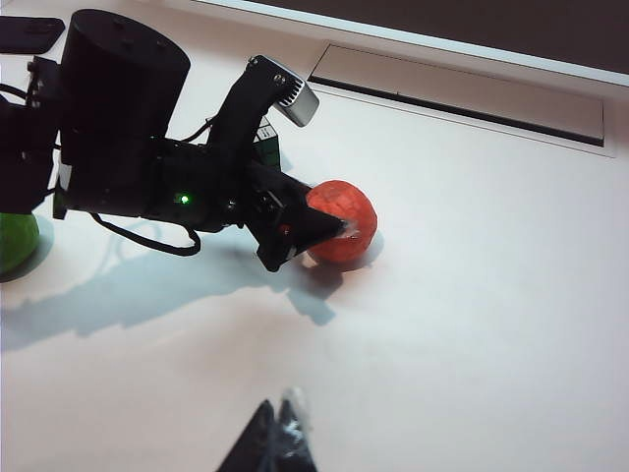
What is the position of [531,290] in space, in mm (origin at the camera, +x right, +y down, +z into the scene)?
(190, 51, 405)

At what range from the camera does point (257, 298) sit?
0.40 meters

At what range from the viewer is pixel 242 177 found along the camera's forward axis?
0.30 metres

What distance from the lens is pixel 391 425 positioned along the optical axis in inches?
13.19

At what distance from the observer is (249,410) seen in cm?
34.0

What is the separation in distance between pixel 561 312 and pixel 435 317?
0.11m

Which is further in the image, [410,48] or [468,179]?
[410,48]

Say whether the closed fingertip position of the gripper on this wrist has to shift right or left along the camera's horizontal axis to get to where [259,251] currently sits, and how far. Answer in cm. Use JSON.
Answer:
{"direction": "left", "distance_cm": 3.2}

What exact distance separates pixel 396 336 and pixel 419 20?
446 mm

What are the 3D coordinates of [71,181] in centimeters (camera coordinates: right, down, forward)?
(-13.8, -2.9, 25.0)

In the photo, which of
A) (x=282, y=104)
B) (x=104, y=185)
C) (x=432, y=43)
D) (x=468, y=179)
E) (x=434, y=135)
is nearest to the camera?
(x=104, y=185)

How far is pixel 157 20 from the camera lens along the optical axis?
2.221ft

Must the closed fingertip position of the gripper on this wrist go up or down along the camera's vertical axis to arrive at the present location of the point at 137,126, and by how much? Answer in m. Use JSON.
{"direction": "up", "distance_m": 0.096}

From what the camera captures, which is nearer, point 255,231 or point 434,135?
point 255,231

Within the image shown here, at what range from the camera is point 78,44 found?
218 millimetres

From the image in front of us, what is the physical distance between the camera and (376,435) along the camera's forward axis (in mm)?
331

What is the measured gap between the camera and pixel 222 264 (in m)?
0.42

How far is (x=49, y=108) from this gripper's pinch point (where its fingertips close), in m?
0.21

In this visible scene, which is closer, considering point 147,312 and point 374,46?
point 147,312

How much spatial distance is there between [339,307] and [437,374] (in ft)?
0.32

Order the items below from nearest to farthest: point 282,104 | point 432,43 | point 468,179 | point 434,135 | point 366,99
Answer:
1. point 282,104
2. point 468,179
3. point 434,135
4. point 366,99
5. point 432,43

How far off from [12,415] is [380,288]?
0.31 meters

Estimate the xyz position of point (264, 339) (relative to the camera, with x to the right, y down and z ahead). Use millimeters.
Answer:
(-46, 88, 375)

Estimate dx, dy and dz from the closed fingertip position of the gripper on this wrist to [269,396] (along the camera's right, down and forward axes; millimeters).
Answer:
(-30, 88, 251)

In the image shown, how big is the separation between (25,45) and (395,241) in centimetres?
57.9

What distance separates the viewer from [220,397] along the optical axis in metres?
0.35

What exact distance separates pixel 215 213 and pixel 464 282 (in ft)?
0.78
